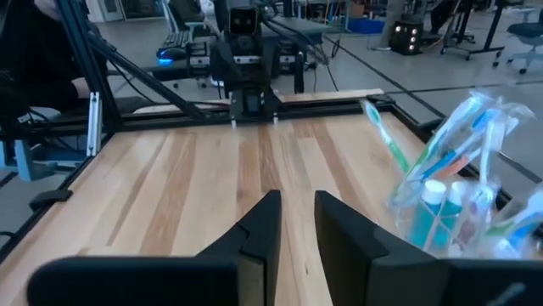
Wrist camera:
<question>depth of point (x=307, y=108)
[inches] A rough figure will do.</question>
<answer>Estimated at 30 in.</answer>
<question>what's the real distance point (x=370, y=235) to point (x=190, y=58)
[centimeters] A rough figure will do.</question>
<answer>Around 112 cm.</answer>
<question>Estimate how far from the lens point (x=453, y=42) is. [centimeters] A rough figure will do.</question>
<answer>Approximately 449 cm.</answer>
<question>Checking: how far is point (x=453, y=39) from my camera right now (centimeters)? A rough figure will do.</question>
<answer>Somewhere near 452 cm.</answer>
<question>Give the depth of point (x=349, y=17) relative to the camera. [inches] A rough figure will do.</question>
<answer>About 213 in from the camera.</answer>
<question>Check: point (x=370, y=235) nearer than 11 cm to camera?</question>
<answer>yes</answer>
